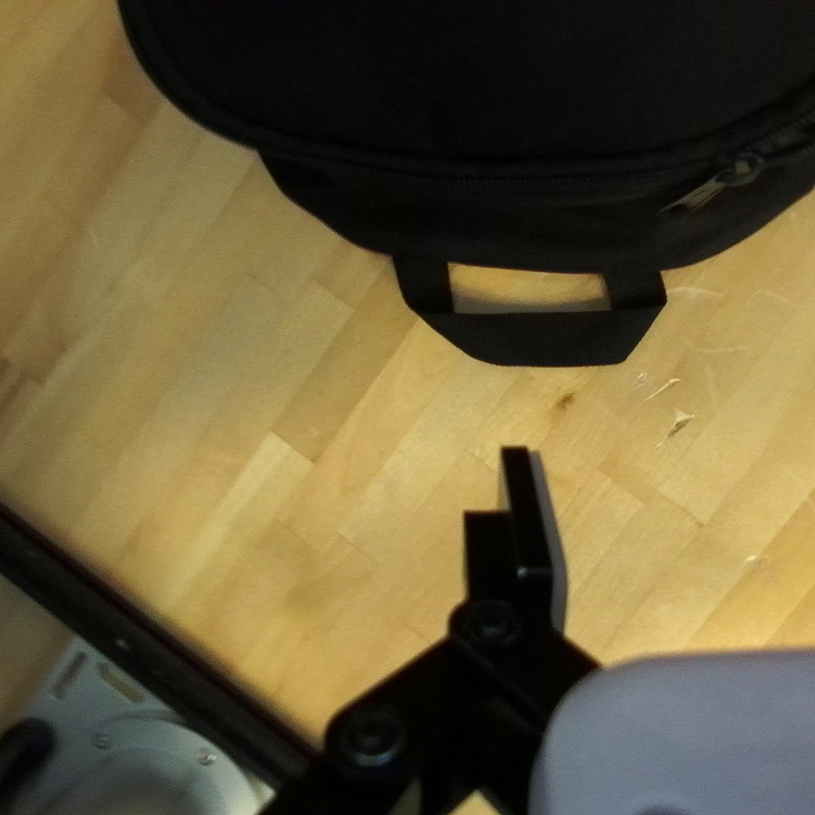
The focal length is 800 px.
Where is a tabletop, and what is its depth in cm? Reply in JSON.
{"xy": [210, 378], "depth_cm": 39.8}
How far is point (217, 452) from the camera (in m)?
0.400
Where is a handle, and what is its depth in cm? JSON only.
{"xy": [536, 342], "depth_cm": 37.4}
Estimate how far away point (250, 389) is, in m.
0.396
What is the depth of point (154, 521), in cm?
40.7
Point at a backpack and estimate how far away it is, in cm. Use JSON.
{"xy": [512, 92], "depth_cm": 25.2}
